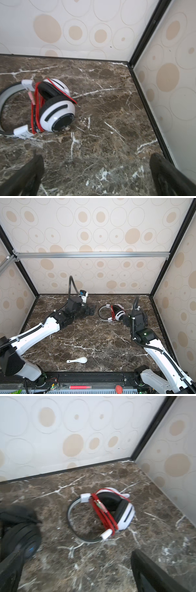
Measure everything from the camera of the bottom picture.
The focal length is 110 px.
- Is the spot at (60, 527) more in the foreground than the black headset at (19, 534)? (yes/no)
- no
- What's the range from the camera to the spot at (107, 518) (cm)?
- 36.5 centimetres
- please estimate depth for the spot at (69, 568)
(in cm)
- 30.7 centimetres
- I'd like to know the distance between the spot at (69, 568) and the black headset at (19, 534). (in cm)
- 17.1 centimetres
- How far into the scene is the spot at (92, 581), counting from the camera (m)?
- 0.311 metres
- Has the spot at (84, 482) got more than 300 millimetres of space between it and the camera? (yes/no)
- yes
